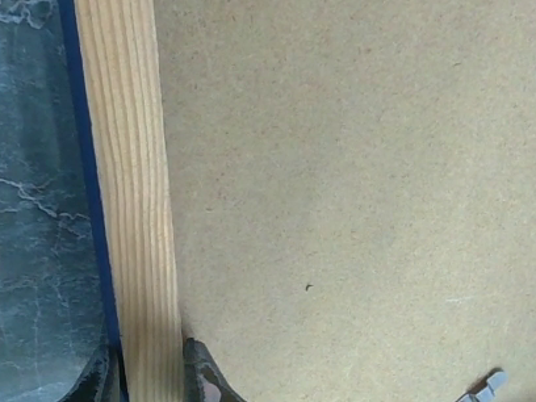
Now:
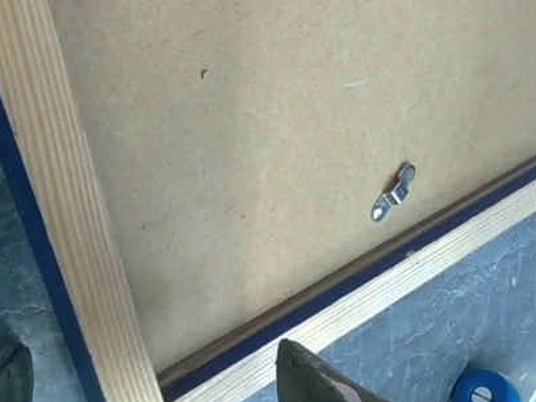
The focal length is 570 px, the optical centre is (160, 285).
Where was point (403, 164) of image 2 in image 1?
[495, 370]
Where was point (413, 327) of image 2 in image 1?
out of view
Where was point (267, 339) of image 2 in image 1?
out of view
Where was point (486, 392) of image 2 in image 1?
out of view
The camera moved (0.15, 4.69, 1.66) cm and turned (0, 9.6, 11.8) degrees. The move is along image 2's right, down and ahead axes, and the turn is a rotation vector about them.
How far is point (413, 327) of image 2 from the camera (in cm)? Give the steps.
Match in image 1: out of view, so can't triangulate
Estimated depth ≈ 24.7 cm
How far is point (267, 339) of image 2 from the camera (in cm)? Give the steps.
Match in image 1: out of view, so can't triangulate
Estimated depth ≈ 17.7 cm
